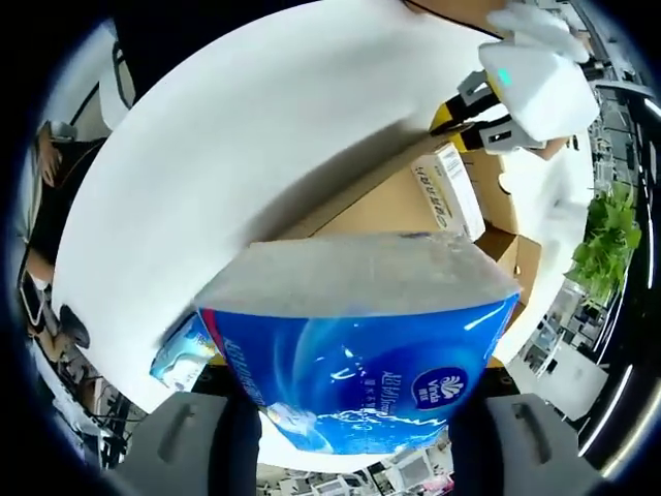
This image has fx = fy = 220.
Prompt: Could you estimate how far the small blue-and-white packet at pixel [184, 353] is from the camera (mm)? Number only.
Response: 159

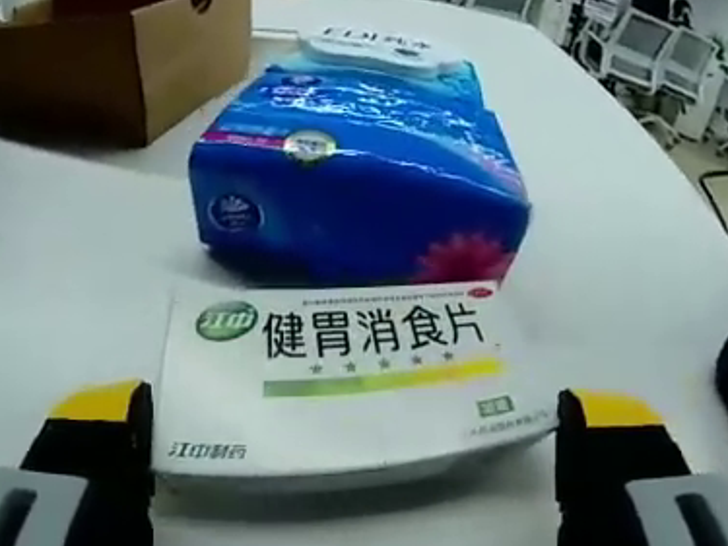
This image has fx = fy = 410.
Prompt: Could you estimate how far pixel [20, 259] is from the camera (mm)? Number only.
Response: 155

